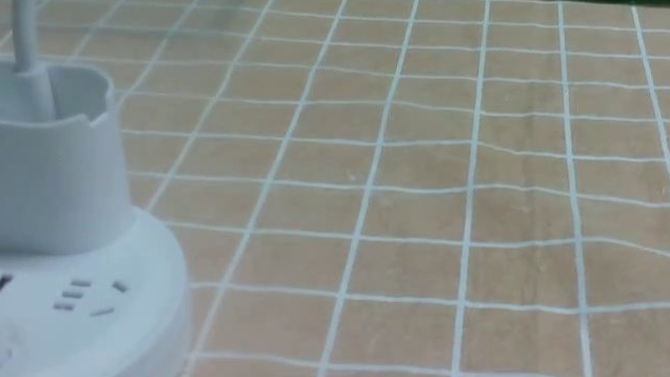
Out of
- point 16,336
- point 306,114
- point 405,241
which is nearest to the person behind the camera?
point 16,336

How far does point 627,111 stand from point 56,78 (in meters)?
0.288

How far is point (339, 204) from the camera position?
1.431ft

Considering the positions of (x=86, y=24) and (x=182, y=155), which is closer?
(x=182, y=155)

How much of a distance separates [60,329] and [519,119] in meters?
0.261

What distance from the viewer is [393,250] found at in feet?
1.333

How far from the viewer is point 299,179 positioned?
45.7 cm

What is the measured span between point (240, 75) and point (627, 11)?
0.838 ft

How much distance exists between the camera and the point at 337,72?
0.547m

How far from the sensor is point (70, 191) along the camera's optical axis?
353 millimetres

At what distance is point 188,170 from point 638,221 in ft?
0.699

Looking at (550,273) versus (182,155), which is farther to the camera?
(182,155)

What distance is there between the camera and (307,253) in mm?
408

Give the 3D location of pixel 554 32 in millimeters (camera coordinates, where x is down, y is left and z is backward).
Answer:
(-97, -136, -582)

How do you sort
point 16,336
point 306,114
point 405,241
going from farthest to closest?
point 306,114 → point 405,241 → point 16,336

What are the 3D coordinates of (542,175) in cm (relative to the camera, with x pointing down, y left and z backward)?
(-0.6, -9.8, -44.8)

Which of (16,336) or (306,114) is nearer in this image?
(16,336)

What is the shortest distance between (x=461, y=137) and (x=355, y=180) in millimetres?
66

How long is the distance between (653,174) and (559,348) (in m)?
0.134

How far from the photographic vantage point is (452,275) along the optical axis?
0.390 metres

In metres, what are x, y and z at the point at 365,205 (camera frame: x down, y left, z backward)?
(0.008, -0.014, -0.435)

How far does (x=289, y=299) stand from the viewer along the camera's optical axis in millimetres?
383

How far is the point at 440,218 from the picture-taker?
424 millimetres
